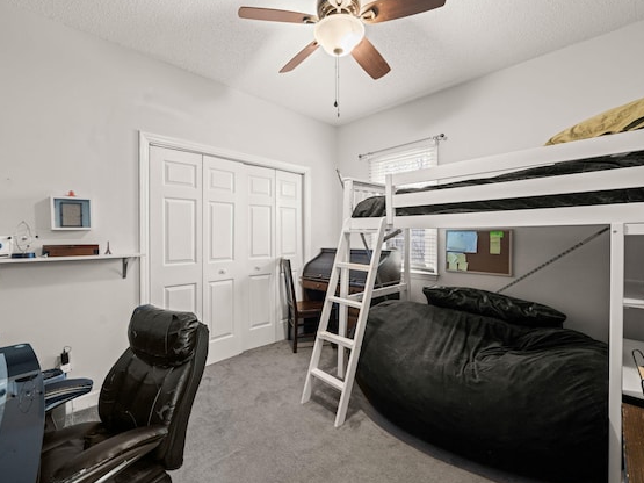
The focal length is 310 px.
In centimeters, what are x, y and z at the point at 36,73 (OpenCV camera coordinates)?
(-199, -117, 203)

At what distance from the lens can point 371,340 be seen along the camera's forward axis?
231 centimetres

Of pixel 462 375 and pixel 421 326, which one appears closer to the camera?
pixel 462 375

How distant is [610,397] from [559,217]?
2.84 ft

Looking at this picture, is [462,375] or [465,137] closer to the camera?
[462,375]

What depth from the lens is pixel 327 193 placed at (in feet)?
14.1

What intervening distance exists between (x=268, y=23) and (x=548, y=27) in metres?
2.08

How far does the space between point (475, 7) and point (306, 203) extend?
2.48 m

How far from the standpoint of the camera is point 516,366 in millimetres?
1808

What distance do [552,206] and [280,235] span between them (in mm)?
2686

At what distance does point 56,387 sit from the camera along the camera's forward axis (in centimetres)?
130

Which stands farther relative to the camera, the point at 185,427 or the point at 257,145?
the point at 257,145

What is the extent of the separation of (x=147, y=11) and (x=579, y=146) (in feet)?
9.00

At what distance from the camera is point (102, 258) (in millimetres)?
2259

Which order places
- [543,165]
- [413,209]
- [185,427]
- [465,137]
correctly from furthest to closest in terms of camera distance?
[465,137], [413,209], [543,165], [185,427]

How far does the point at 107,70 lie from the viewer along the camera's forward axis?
2341 millimetres

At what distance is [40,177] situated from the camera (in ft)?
6.69

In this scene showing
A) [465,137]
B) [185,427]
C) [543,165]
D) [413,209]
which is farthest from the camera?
[465,137]

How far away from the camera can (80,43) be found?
2.21 m

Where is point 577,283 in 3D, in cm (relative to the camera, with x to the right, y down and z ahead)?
(208, 35, 265)

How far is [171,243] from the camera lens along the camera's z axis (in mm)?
2762

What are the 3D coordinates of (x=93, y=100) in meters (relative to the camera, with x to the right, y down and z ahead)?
(-1.77, -1.09, 2.27)

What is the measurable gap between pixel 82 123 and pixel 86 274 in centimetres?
114
